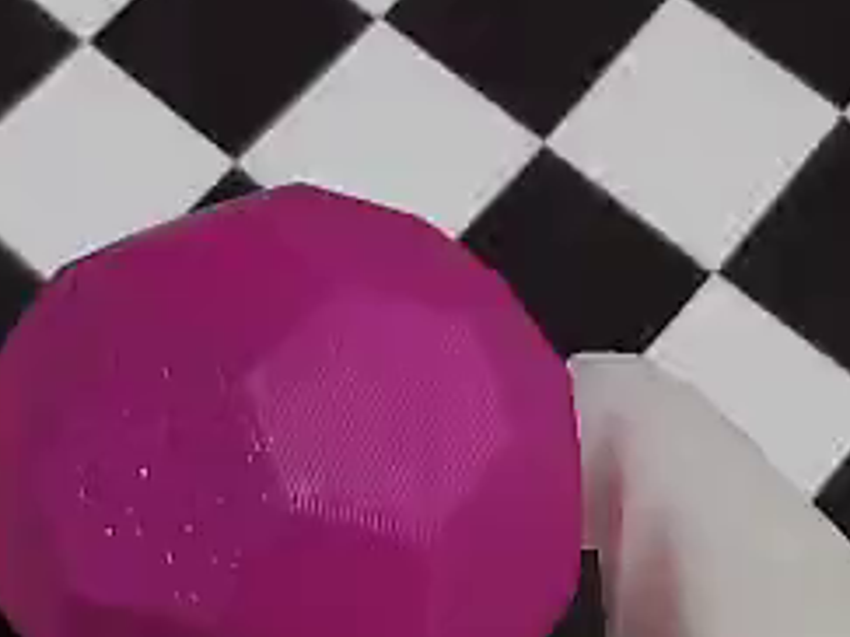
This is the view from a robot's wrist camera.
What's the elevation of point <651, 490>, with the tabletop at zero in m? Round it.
0.06
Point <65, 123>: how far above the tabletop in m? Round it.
0.00
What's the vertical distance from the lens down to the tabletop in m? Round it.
0.16
